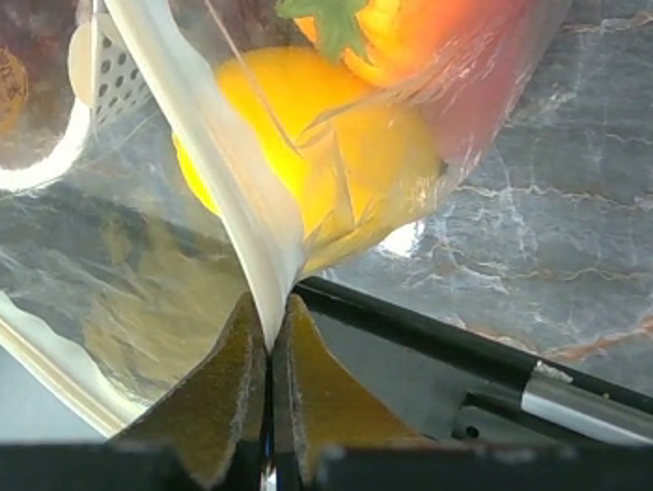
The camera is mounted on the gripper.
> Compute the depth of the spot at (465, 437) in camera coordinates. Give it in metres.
0.364
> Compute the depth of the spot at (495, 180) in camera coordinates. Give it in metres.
0.324
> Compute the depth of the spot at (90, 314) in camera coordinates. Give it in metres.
0.175
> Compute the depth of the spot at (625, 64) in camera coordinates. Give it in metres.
0.283
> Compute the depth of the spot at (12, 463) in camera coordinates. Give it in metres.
0.033
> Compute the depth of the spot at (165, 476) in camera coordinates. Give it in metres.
0.036
